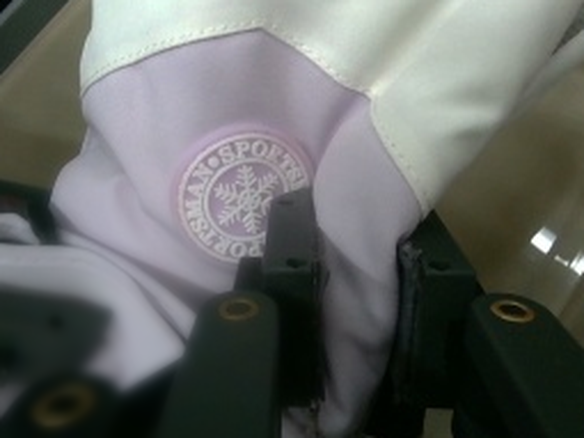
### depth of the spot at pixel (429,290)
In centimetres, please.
By my estimate, the spot at pixel (429,290) is 7.5 cm from the camera.

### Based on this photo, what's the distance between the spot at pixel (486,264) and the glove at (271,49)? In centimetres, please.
The 3D distance between the spot at pixel (486,264) and the glove at (271,49) comes to 11.9 cm.

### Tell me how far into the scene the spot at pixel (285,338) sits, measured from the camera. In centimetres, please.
The spot at pixel (285,338) is at a depth of 7.4 cm.

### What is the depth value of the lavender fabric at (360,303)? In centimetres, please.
The lavender fabric at (360,303) appears at a camera distance of 8.2 cm.

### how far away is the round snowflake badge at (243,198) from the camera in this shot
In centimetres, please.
In camera coordinates, the round snowflake badge at (243,198) has a depth of 9.0 cm.

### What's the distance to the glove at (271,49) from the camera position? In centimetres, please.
The estimated depth of the glove at (271,49) from the camera is 8.2 cm.

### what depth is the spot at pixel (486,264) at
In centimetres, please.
The distance from the camera to the spot at pixel (486,264) is 16.8 cm.

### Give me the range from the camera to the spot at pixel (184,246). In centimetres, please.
The spot at pixel (184,246) has a depth from the camera of 9.4 cm.

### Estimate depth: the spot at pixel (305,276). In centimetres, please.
Relative to the camera, the spot at pixel (305,276) sits at a depth of 7.2 cm.

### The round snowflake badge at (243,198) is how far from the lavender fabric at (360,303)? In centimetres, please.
As the crow flies, the lavender fabric at (360,303) to the round snowflake badge at (243,198) is 2.8 cm.

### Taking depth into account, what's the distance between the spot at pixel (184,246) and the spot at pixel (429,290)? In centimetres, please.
The distance separating the spot at pixel (184,246) and the spot at pixel (429,290) is roughly 4.5 cm.

